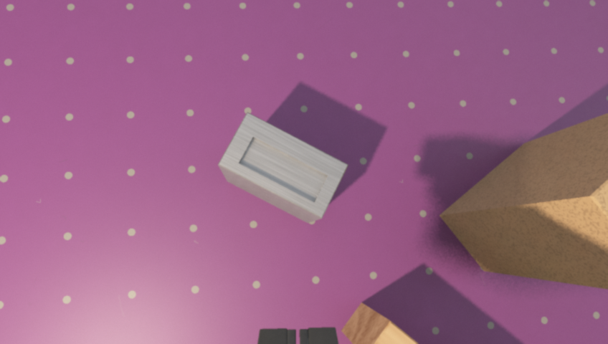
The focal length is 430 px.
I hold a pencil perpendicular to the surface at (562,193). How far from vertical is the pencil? around 90°
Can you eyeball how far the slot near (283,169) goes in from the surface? around 0.4 cm
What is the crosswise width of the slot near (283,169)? around 1.6 cm
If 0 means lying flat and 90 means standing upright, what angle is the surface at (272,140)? around 0°
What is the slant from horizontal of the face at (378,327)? around 90°
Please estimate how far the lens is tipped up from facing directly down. around 11°
